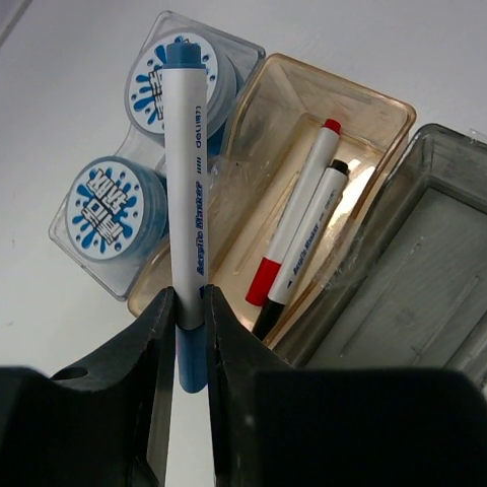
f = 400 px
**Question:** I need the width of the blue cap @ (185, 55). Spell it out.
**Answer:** ten millimetres

